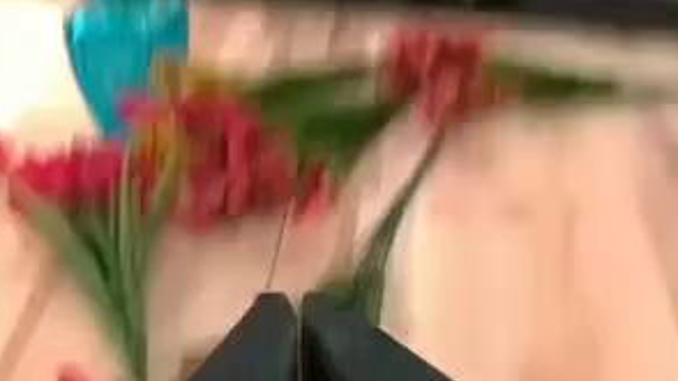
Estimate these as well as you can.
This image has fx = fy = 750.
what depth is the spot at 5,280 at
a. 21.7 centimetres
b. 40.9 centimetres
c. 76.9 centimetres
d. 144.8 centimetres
b.
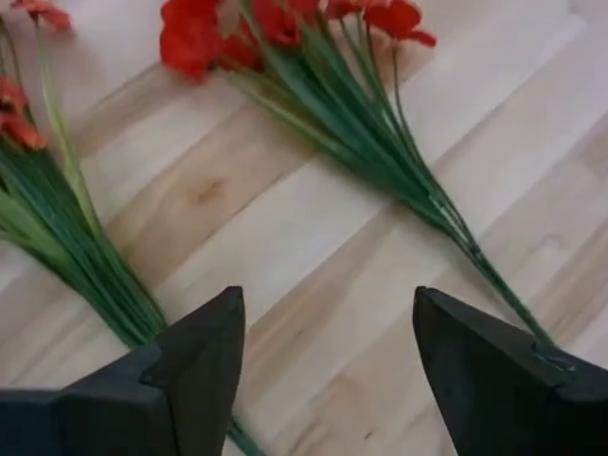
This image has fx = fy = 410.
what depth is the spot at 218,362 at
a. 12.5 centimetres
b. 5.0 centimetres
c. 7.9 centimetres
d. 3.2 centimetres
c.
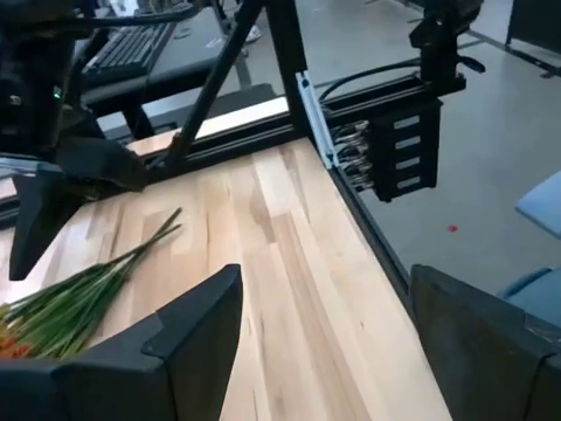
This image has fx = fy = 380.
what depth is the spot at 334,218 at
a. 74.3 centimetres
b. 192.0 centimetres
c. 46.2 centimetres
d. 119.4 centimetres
c.
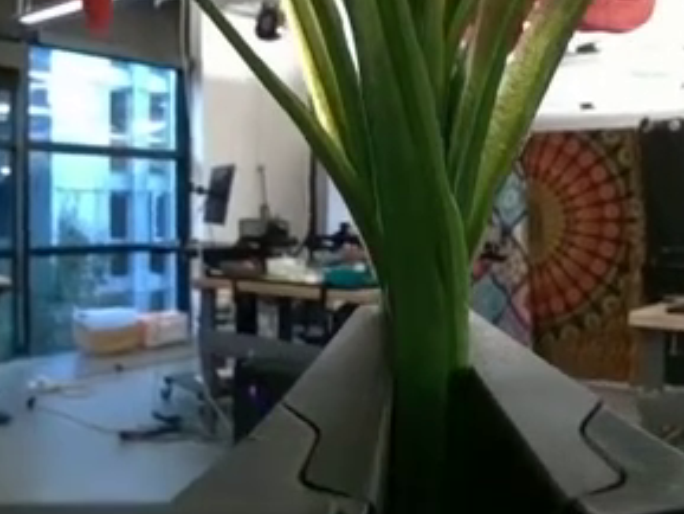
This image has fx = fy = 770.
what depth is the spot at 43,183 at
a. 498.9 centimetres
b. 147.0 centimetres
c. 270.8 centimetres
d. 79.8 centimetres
a.
